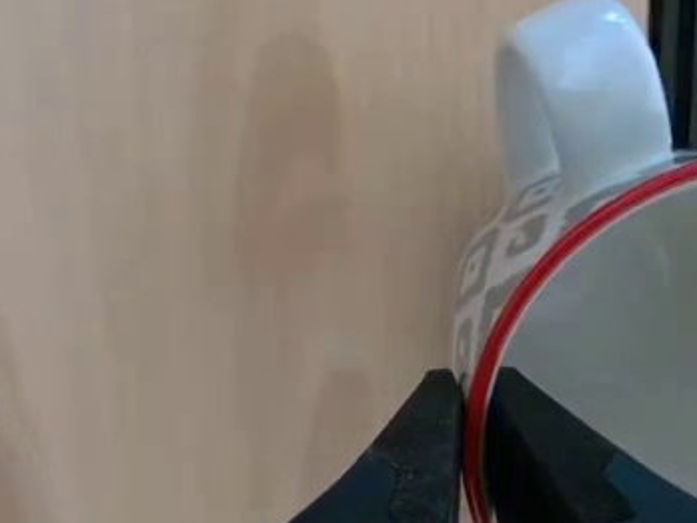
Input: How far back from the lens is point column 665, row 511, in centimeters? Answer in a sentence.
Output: In this image, the depth of point column 665, row 511 is roughly 5.7cm.
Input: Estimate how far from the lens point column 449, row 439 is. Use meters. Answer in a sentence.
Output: Looking through the camera, point column 449, row 439 is about 0.076m away.
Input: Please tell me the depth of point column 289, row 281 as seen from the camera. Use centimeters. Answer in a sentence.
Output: The camera sees point column 289, row 281 at a depth of 19.1cm.
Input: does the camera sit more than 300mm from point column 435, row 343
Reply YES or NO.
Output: NO
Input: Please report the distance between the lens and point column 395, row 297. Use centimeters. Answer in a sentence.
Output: The estimated depth of point column 395, row 297 from the camera is 19.7cm.
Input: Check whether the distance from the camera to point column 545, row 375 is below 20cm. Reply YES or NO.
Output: YES
